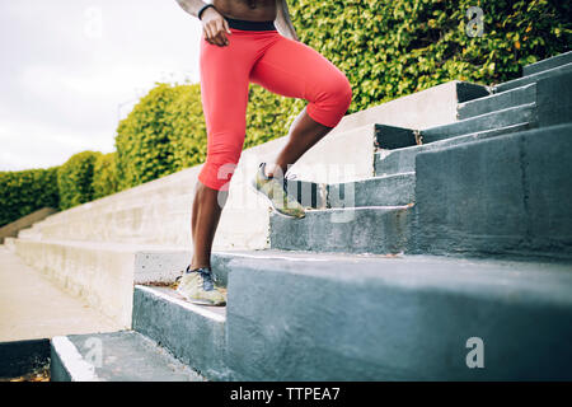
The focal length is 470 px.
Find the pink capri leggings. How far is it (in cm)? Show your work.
Pixel: (268, 73)
Edges: (206, 126), (315, 51)
Apparent size = √((315 − 206)² + (126 − 51)²) = 132 px
Physical size ≈ 48.0 cm
Distance from the camera = focal length × physical size / apparent size = 470 × 48.0 / 132 = 170.9 cm
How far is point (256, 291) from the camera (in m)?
1.169
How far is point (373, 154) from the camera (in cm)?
240.0
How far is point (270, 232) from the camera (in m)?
2.300
